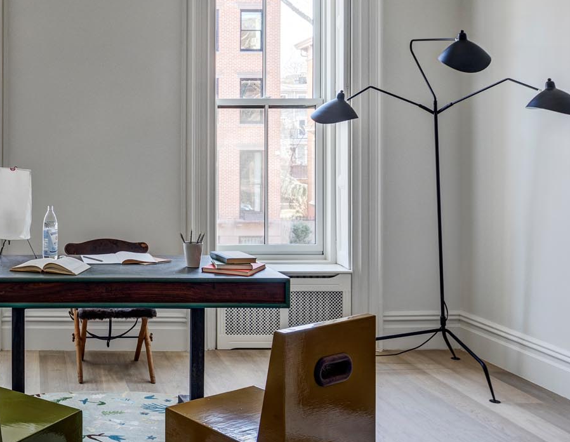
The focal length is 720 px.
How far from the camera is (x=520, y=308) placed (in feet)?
14.5

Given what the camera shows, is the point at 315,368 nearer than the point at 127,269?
Yes

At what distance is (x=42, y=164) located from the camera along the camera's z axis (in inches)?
178

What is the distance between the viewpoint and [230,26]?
4857 mm

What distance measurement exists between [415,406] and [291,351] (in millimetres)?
2045

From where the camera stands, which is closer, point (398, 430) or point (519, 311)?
point (398, 430)

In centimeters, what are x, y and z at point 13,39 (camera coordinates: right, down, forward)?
(-177, -118, 443)

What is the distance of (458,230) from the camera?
16.2 ft

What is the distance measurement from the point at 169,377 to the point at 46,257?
127 cm

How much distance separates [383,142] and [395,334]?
1.25 metres

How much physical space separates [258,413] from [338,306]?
250 centimetres

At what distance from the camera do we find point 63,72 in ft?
14.8

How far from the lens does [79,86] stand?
452cm

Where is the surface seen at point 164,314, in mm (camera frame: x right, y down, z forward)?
(-804, 605, 4729)

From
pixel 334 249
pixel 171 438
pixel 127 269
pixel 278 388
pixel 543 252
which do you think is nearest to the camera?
pixel 278 388

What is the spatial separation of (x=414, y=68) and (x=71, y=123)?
90.5 inches

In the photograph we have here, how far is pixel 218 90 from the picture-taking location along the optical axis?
191 inches

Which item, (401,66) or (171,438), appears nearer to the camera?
(171,438)

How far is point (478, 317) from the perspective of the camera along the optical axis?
15.8ft

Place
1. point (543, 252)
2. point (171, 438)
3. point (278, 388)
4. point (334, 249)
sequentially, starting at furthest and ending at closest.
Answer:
point (334, 249) > point (543, 252) > point (171, 438) > point (278, 388)

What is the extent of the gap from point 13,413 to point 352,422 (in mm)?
1090

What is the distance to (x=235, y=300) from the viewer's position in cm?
310

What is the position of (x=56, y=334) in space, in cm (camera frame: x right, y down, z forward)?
(-150, 74, 464)
